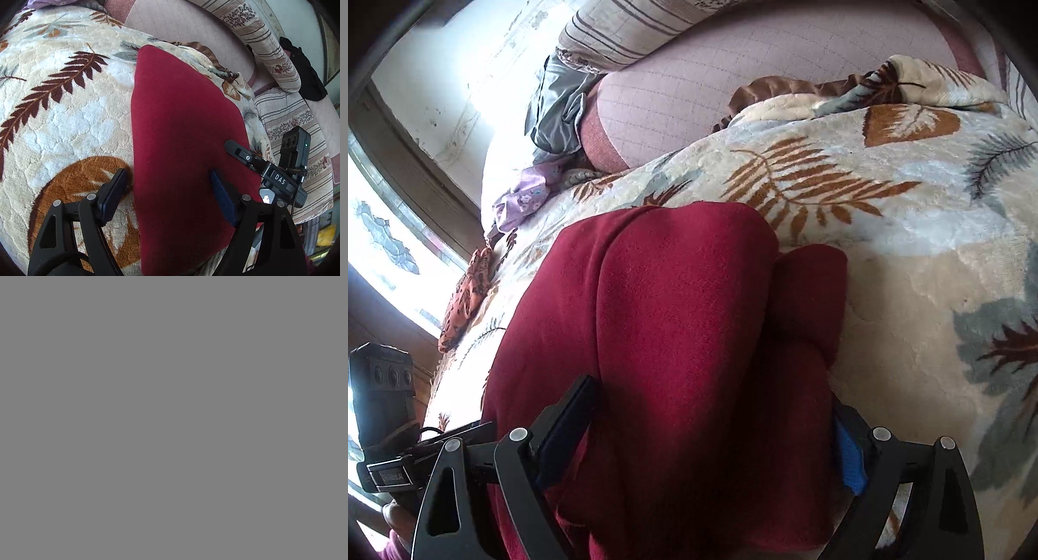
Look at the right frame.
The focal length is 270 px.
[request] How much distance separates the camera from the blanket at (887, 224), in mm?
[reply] 122 mm
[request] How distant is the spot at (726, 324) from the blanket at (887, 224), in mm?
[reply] 121 mm
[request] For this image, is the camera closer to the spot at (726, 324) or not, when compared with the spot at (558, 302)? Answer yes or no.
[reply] Yes
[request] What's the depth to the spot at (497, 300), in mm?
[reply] 381 mm
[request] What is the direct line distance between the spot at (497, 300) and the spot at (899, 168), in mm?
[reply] 575 mm
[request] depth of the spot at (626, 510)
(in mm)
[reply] 74 mm
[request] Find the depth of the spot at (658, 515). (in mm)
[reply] 71 mm
